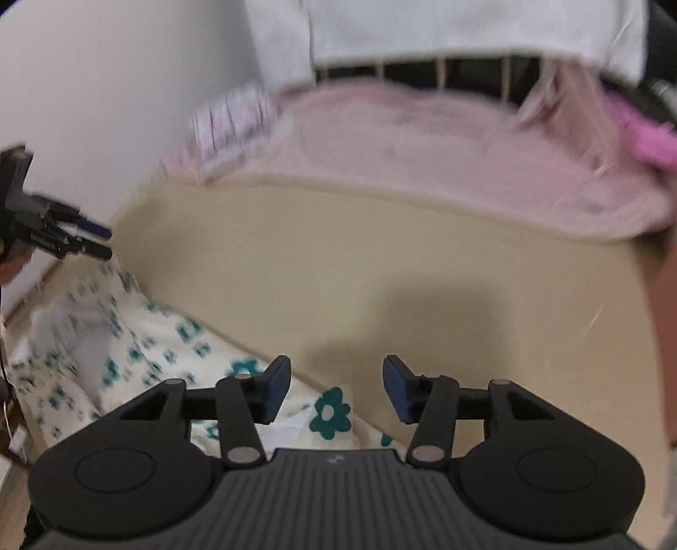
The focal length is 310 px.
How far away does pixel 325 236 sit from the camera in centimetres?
34.9

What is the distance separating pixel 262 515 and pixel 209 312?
0.28m

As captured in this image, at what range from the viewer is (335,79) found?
21.75 inches

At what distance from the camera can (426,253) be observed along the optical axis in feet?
1.02

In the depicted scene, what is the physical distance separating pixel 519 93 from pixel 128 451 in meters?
0.70

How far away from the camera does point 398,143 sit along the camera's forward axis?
456 millimetres

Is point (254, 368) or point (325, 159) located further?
point (325, 159)

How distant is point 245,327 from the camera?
27.8cm

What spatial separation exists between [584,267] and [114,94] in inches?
30.99

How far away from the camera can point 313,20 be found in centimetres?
45.1

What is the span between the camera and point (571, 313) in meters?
0.24

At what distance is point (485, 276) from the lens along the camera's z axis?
281mm

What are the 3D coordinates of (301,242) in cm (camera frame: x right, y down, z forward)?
(-4.5, -5.1, 34.9)

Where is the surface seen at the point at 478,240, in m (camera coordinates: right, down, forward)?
(0.147, -0.051, 0.316)

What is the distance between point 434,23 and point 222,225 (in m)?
0.49

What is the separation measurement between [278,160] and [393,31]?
332 mm

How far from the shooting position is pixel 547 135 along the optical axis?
0.44 meters

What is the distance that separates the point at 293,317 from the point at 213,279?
117 millimetres

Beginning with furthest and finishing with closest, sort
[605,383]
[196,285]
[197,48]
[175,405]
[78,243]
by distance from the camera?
[197,48] → [196,285] → [78,243] → [605,383] → [175,405]

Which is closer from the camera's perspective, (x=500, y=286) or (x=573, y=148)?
(x=500, y=286)

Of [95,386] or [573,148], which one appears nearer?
[95,386]

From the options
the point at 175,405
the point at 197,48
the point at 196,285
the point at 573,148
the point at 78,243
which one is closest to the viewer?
the point at 175,405

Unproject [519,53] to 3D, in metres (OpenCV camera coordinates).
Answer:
(0.328, -0.430, 0.392)
